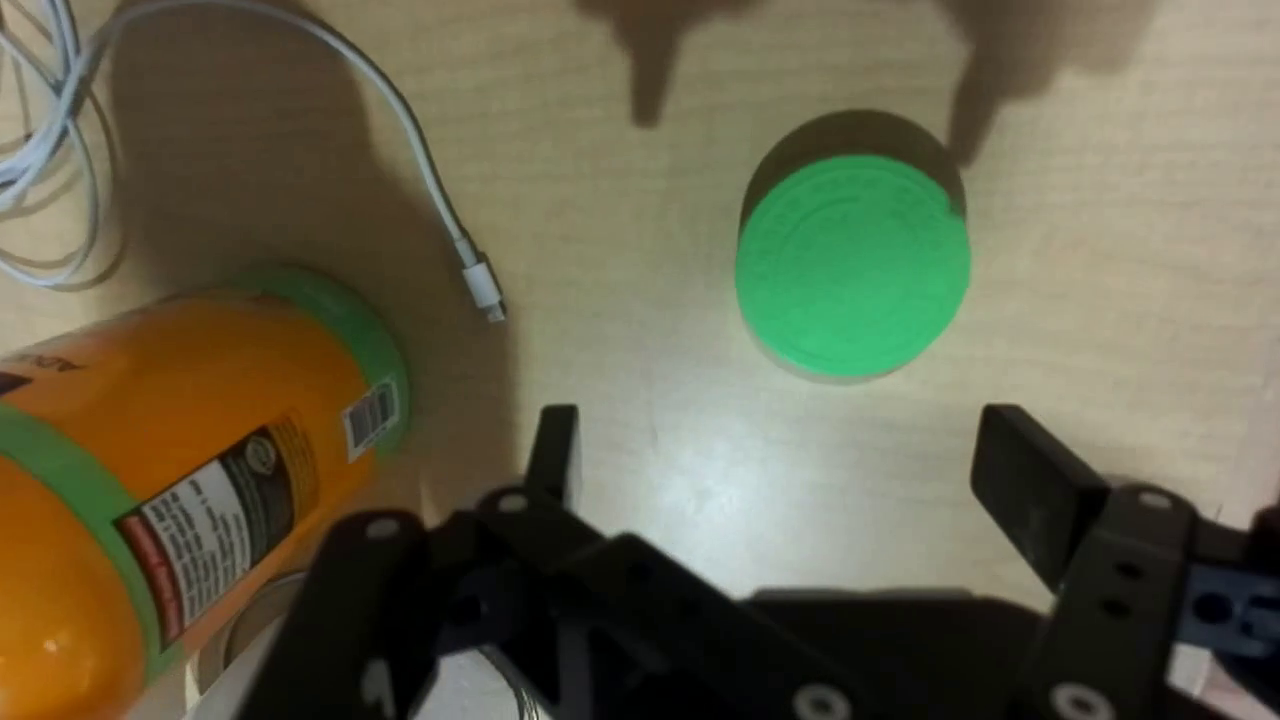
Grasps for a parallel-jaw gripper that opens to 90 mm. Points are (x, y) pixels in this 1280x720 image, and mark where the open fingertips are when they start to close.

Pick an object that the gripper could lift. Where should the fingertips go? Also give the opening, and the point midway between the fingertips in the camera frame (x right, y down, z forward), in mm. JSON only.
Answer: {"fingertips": [[721, 322], [982, 196]], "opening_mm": 90, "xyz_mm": [65, -32, 239]}

